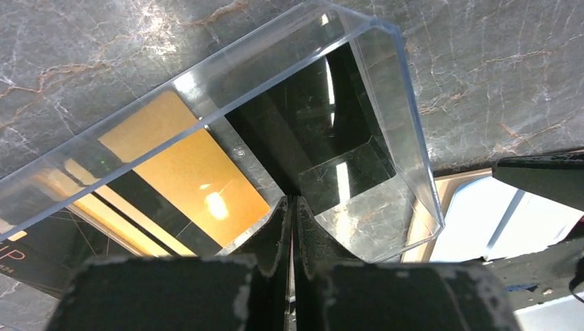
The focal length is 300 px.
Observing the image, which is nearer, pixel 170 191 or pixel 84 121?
pixel 84 121

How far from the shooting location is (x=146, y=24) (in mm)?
115

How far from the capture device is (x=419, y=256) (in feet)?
0.779

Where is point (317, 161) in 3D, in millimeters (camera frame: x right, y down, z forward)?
(11, -3, 163)

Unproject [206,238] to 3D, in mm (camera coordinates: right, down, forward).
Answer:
(-54, 43, 178)

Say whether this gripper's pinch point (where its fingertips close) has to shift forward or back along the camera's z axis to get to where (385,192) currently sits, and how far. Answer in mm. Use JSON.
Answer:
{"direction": "forward", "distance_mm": 42}

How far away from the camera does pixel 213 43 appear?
0.405 ft

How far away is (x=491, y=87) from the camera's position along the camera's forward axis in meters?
0.162

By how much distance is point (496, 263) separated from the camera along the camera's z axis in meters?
0.277

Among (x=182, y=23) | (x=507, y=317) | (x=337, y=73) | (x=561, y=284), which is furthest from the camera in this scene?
(x=561, y=284)

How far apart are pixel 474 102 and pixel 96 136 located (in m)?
0.194

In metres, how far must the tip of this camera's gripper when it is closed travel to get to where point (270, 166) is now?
0.024

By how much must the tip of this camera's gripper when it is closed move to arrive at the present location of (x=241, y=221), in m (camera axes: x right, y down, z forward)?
(-0.031, 0.014, 0.027)

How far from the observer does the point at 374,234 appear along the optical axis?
0.711 ft

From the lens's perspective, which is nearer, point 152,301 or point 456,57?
point 152,301

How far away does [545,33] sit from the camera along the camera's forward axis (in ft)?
0.490

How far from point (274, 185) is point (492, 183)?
147mm

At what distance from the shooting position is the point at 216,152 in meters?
0.146

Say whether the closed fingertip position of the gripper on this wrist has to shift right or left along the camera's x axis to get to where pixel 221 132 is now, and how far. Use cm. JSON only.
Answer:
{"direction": "left", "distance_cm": 3.4}

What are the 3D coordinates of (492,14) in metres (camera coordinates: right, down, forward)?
(0.092, -0.072, 0.139)

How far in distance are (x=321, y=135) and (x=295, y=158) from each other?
0.019 meters

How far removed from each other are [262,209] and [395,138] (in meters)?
0.086

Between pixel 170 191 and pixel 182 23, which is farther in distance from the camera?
pixel 170 191

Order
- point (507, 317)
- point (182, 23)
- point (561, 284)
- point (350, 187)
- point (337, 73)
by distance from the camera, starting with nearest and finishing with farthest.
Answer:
point (507, 317), point (182, 23), point (337, 73), point (350, 187), point (561, 284)

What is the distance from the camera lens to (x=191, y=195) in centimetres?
15.7

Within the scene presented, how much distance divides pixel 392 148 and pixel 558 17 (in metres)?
0.100
